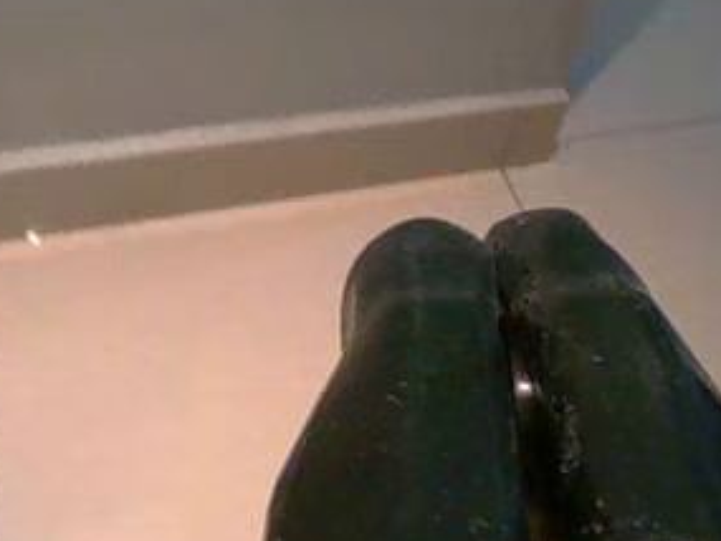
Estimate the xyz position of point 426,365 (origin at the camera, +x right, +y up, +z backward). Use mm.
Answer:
(5, -6, -70)

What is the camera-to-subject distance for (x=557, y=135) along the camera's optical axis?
43.80 inches

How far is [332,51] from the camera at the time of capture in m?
0.911

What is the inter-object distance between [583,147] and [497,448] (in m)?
1.080

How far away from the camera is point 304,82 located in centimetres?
93.0

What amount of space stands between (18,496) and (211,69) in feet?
1.258

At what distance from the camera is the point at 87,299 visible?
0.931m

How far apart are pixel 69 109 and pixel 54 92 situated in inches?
1.00

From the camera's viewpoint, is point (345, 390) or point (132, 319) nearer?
point (345, 390)

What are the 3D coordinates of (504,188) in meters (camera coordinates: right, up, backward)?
(0.151, 0.086, -1.061)

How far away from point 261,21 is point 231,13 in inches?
1.10

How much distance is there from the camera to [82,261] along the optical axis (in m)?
0.955

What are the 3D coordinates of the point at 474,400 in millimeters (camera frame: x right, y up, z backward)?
(8, -9, -68)

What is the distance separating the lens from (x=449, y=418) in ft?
0.216

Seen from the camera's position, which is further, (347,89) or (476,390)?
(347,89)

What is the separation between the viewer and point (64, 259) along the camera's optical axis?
0.956 metres

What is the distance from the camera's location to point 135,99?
0.898 meters

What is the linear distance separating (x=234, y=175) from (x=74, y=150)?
0.489 ft

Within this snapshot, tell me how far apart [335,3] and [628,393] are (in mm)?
839

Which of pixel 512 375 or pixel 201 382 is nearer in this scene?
pixel 512 375

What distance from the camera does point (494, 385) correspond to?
2.77 inches
